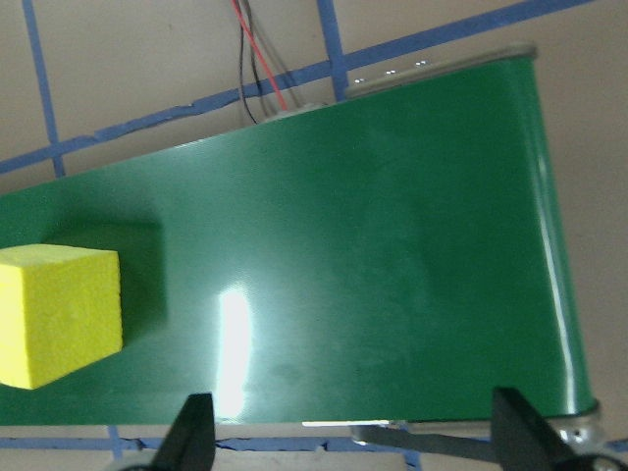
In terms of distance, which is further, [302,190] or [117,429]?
[117,429]

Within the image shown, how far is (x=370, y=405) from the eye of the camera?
0.704ft

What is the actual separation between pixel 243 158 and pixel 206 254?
5.5 cm

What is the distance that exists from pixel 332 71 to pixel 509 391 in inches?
8.30

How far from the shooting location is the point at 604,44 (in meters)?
0.23

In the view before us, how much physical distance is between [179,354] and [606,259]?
9.29 inches

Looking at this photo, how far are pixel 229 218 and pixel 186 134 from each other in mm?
114

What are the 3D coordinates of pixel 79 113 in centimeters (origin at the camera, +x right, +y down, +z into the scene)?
(-18.2, -9.3, 34.7)

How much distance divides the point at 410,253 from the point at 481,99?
71 mm

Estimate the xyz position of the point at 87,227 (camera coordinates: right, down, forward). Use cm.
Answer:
(-13.5, -0.4, 26.5)

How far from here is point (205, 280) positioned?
24.2 cm

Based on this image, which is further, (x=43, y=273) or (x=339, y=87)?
(x=339, y=87)

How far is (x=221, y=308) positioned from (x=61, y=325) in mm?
79

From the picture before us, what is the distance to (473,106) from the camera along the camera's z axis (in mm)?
189

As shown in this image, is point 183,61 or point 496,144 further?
point 183,61

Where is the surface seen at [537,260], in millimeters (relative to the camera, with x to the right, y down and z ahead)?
(90, 11, 185)

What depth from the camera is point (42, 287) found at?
217mm

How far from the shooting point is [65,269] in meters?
0.23

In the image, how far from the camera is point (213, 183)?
0.771 feet

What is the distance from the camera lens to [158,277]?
252mm

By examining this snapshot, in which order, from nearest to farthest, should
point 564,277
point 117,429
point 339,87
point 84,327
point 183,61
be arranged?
point 564,277 < point 84,327 < point 339,87 < point 183,61 < point 117,429

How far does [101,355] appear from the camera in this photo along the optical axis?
0.820 ft

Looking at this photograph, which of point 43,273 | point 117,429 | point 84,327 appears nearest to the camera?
point 43,273
